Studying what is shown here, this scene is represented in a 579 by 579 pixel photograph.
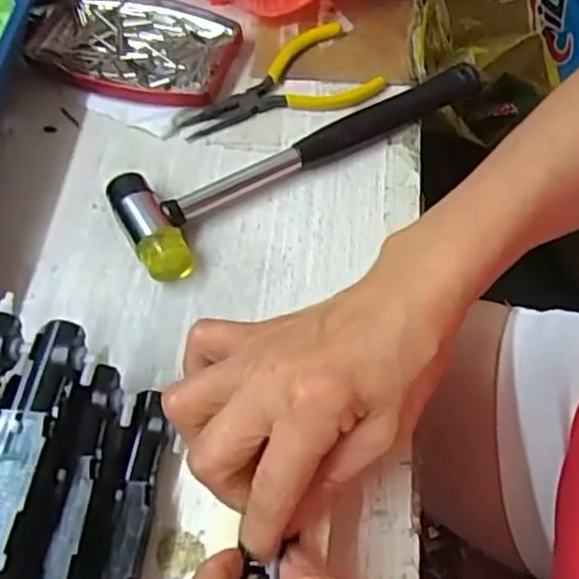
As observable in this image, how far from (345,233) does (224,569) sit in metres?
0.184

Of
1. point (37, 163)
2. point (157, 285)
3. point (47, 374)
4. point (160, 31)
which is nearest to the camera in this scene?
point (47, 374)

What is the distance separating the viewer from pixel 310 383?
248 mm

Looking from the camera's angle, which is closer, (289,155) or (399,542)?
(399,542)

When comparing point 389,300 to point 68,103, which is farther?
point 68,103

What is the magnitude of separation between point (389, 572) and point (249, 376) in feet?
0.358

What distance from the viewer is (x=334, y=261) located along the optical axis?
36.9 cm

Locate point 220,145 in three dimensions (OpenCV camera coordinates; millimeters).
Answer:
(-40, -87, 412)

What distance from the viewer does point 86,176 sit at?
40.6cm

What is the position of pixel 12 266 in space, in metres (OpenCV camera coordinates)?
(-0.144, -0.014, 0.384)

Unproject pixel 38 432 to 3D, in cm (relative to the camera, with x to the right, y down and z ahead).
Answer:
(-9.2, 5.2, 27.9)

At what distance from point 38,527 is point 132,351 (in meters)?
0.093

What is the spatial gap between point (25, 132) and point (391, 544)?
0.311 meters

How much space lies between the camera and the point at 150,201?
370 mm

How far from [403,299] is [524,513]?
262 millimetres

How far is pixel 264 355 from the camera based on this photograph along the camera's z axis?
0.889 ft

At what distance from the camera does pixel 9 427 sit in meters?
0.279

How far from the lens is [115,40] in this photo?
1.486 feet

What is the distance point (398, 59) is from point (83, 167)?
0.208m

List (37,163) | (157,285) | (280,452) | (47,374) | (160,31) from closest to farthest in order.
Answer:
(280,452) → (47,374) → (157,285) → (37,163) → (160,31)

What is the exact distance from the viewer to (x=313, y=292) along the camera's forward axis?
361mm

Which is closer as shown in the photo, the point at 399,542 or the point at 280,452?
the point at 280,452

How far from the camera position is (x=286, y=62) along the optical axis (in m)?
0.432
